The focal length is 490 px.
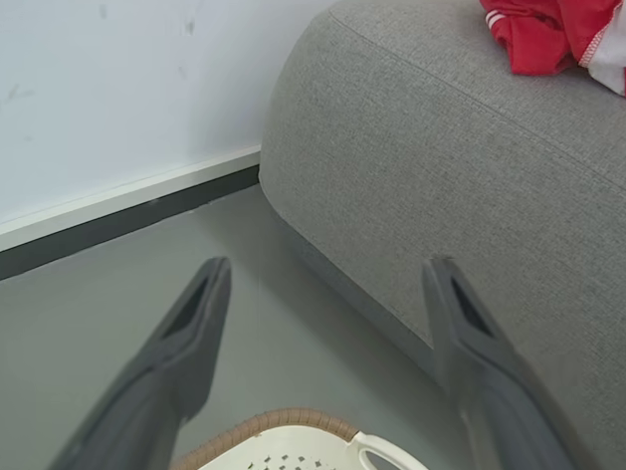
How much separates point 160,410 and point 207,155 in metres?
0.578

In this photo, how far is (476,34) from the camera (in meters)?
0.403

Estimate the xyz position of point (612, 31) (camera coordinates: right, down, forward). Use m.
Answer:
(0.208, -0.142, 0.328)

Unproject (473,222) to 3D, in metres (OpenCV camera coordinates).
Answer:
(0.124, -0.010, 0.370)

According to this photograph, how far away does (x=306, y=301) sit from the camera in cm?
58.7

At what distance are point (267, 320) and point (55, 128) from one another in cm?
29.4

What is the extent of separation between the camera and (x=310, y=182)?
18.72 inches

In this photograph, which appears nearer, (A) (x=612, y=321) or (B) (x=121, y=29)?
(A) (x=612, y=321)

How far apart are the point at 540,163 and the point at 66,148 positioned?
43.6 centimetres

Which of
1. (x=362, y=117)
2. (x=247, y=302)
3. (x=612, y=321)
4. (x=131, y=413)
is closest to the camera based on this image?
(x=131, y=413)

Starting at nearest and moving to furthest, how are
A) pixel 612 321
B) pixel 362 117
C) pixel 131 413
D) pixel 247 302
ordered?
pixel 131 413, pixel 612 321, pixel 362 117, pixel 247 302

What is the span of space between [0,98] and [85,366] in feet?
0.843

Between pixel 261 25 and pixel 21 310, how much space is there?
0.409 m

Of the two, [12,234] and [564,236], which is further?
[12,234]

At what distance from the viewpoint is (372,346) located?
0.556 metres

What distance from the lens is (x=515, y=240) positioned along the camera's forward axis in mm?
352

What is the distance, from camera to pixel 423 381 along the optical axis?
1.750 ft

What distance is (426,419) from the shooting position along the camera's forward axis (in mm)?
505

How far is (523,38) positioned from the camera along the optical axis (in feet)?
1.208

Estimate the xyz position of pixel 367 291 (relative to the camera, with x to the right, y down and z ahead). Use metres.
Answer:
(0.054, 0.055, 0.471)

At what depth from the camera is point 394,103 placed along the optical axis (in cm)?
39.8

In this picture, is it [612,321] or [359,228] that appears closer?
[612,321]

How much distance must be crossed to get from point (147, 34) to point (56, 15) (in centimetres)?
8.7
